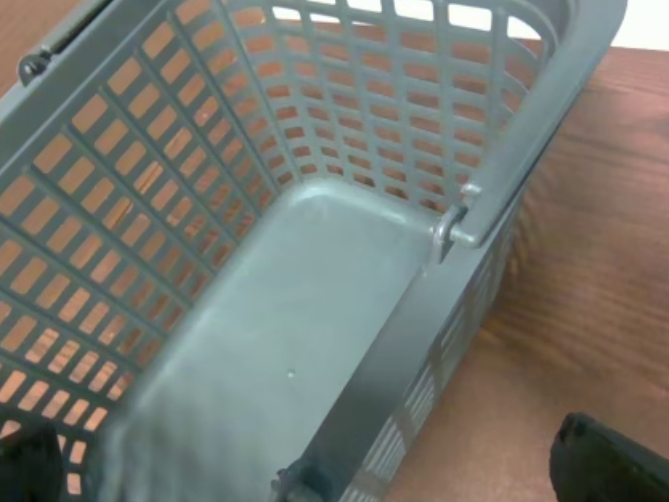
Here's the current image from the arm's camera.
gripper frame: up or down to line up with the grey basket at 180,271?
down
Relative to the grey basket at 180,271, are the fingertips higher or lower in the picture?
lower
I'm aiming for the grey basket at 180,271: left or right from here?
left
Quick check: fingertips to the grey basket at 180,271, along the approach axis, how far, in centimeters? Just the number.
33.8
